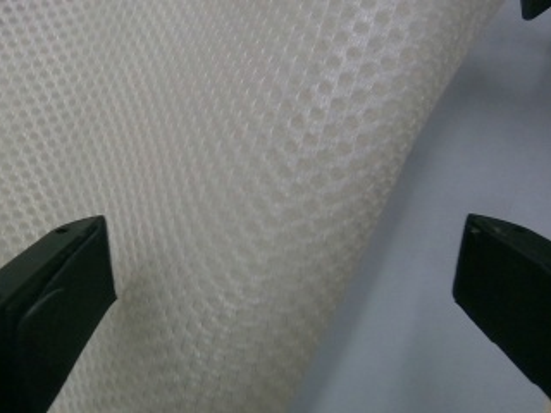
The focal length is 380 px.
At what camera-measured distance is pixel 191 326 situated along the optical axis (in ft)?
0.386

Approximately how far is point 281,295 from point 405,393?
0.268 ft

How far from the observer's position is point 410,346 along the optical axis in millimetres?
162

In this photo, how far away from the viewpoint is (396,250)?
0.591ft

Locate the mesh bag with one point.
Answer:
(183, 155)

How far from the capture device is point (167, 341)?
0.389 ft

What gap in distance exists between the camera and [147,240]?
0.139m

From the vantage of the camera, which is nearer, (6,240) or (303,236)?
(303,236)

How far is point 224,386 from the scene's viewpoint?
0.110 metres

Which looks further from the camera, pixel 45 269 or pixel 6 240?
pixel 6 240

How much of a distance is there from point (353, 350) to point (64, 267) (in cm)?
12.4

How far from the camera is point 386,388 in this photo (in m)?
0.154

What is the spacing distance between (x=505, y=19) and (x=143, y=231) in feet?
0.910

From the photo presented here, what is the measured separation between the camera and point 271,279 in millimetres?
113

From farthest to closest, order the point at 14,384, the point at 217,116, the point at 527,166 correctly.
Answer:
the point at 527,166 → the point at 217,116 → the point at 14,384

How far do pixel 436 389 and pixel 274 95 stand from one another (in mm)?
134

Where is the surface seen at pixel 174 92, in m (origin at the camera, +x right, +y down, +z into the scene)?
(-0.045, -0.051, 0.162)

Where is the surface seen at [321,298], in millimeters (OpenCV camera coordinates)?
(14, 28, 116)
